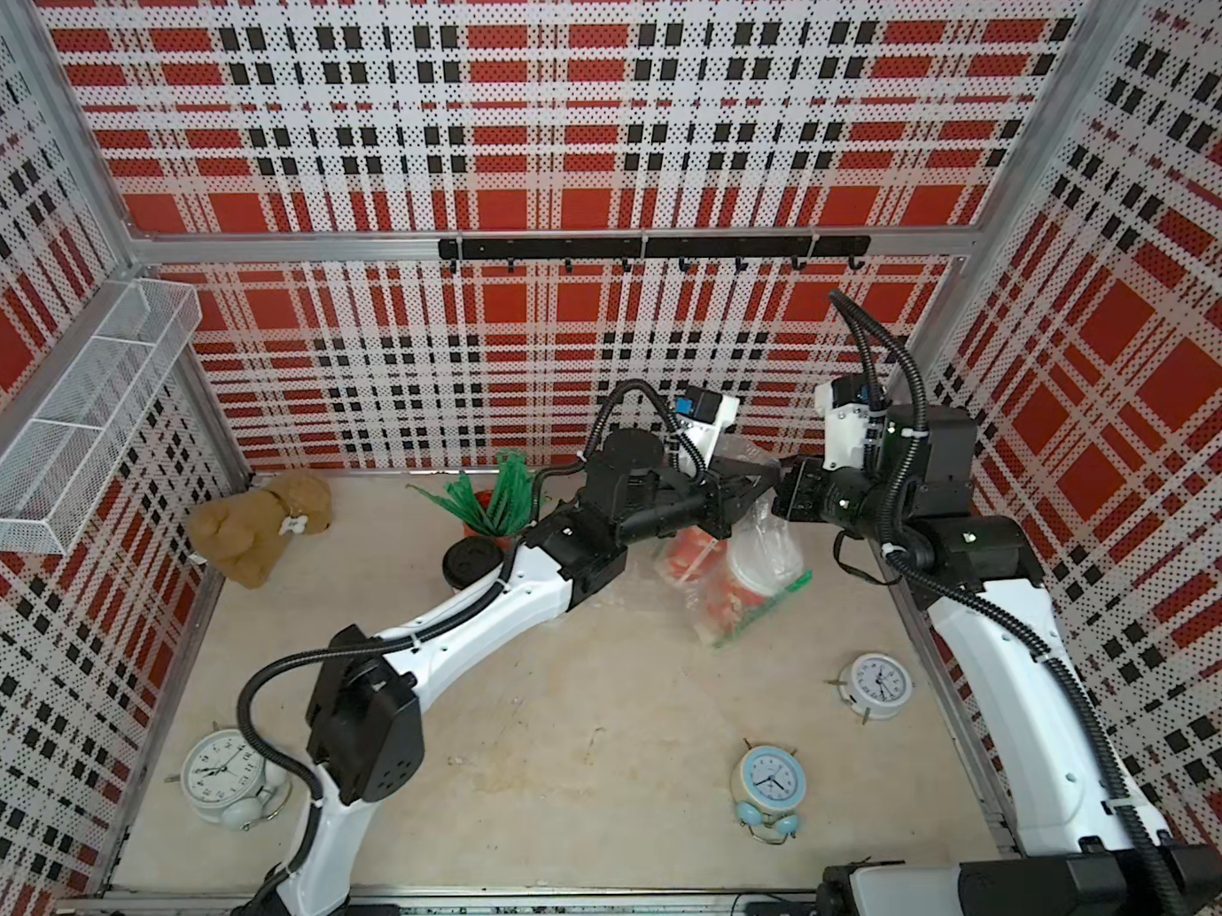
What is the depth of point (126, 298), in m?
0.859
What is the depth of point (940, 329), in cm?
99.1
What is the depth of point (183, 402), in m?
1.091
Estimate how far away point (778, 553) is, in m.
0.724
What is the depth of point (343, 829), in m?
0.566
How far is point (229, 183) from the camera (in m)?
0.863
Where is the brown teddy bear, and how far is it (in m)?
(243, 533), 0.985 m
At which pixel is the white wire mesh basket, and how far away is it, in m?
(54, 474), 0.716 m
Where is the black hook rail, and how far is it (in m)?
(797, 246), 0.893 m
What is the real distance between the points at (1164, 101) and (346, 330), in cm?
102.5
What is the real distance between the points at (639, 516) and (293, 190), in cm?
65.4
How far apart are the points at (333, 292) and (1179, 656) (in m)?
1.122
